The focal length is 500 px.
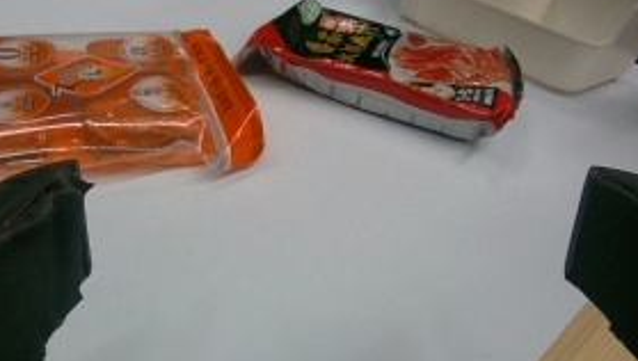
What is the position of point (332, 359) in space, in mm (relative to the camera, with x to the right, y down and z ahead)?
(5, 69, 194)

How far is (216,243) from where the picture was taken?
22.9 centimetres

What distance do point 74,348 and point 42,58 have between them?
0.20 meters

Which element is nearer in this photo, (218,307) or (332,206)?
(218,307)

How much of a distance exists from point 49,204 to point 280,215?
18.4cm

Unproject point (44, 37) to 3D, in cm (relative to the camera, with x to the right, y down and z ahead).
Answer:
(-18.4, -9.6, 31.4)

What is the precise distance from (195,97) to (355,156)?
0.345 ft

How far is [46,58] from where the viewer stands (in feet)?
0.96

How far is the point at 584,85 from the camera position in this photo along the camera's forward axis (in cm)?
45.1

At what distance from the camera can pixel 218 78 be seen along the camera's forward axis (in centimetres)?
31.1

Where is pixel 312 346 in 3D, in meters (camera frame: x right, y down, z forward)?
(-0.003, 0.065, 0.197)

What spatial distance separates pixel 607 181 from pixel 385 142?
0.846ft

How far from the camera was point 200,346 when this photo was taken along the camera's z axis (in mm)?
186

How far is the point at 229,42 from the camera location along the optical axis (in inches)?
16.44

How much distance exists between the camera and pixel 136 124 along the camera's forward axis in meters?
0.26

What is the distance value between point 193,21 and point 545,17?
1.250 ft

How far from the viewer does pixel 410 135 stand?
0.35 m

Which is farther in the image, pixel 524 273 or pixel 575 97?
pixel 575 97

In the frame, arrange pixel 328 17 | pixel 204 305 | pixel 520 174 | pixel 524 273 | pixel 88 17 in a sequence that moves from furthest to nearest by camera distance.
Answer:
pixel 328 17
pixel 88 17
pixel 520 174
pixel 524 273
pixel 204 305

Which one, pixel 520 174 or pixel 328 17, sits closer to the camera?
pixel 520 174

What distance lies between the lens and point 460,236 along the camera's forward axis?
10.69 inches

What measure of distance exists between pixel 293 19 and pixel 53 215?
37.5cm

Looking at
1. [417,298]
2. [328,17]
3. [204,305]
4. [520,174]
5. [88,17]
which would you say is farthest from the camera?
[328,17]
